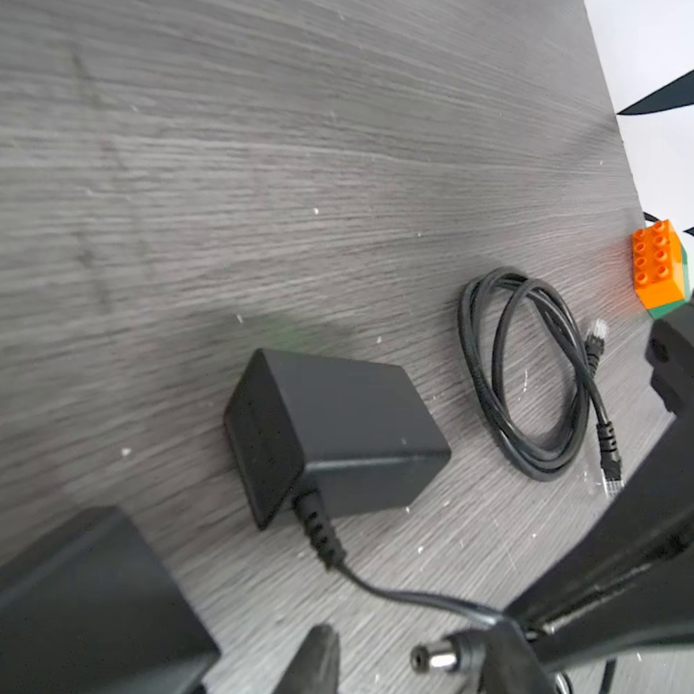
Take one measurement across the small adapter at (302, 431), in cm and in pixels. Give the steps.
Physical span: about 5.4 cm
Edge pixels: (231, 443), (429, 412)
Span in the image = sqrt((429 - 231)^2 + (443 - 412)^2) = 200 px
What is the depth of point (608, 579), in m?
0.113
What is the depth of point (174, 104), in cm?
13.2
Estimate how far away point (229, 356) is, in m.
0.130
